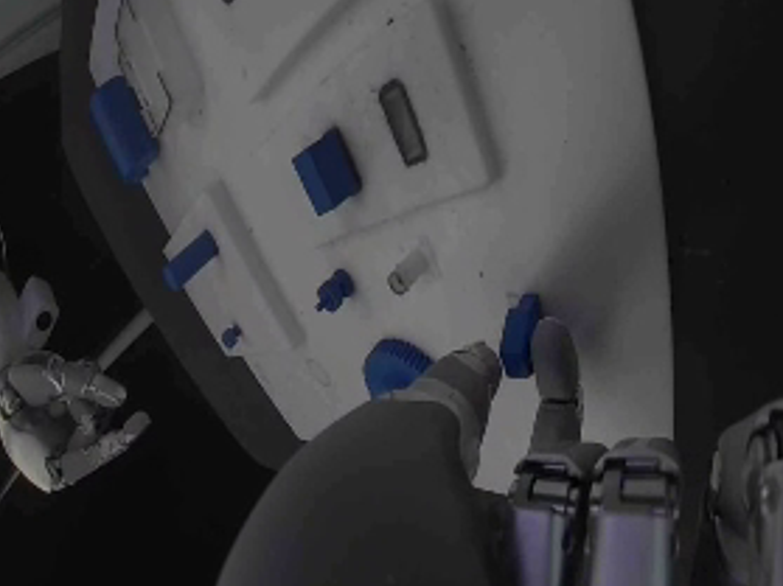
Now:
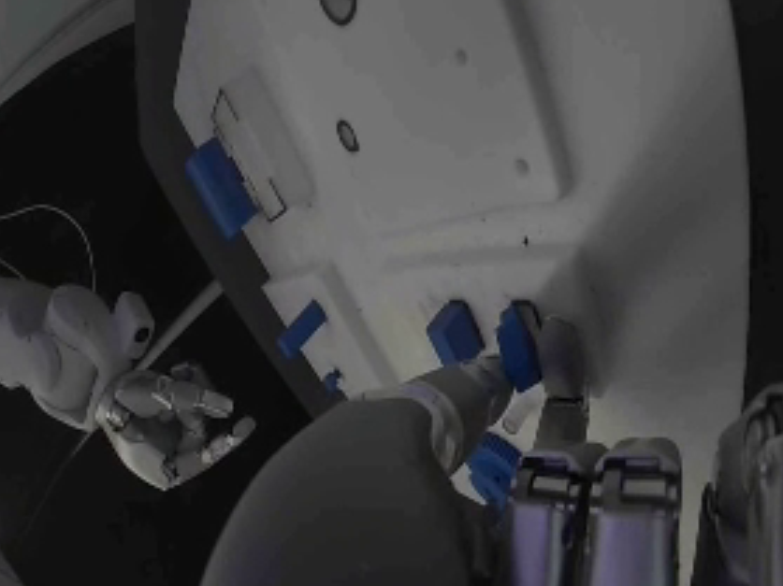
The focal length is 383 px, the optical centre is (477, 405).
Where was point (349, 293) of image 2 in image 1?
[238, 210]
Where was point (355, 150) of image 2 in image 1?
out of view
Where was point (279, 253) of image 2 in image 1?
[176, 196]
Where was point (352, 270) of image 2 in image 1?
[239, 177]
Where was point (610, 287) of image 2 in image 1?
[481, 37]
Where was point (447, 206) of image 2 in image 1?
[312, 11]
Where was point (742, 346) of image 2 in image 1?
[638, 47]
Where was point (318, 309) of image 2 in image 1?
[209, 240]
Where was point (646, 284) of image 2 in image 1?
[518, 13]
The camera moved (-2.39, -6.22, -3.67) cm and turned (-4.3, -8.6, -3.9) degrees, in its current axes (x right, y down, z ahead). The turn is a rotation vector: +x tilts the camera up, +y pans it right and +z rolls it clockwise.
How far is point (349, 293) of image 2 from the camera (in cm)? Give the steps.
Same point in image 1: (238, 210)
Lens distortion: too large to triangulate
Depth by eye ≈ 25.6 cm
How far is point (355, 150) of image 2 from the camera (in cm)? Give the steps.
Same point in image 1: out of view, so can't triangulate
Depth by eye ≈ 14.4 cm
